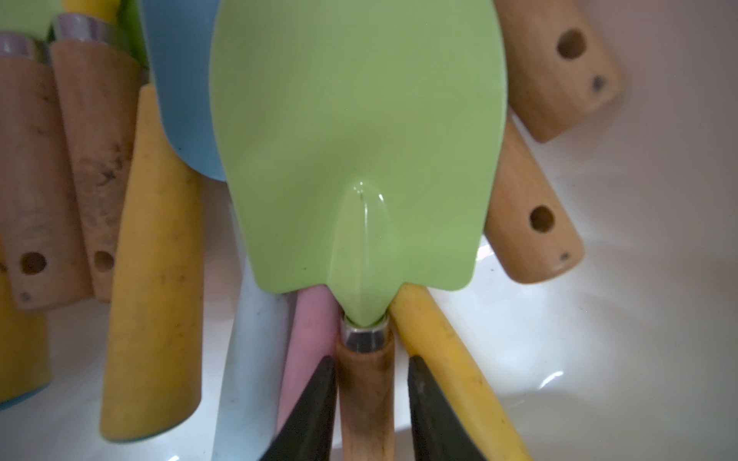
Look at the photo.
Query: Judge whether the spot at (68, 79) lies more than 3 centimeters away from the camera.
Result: yes
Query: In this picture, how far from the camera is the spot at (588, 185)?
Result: 8.1 centimeters
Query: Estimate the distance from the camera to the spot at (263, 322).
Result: 8.9 centimeters
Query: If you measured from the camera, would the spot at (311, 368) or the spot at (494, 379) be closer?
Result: the spot at (311, 368)
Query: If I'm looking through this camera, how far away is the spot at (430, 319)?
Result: 9.0 centimeters
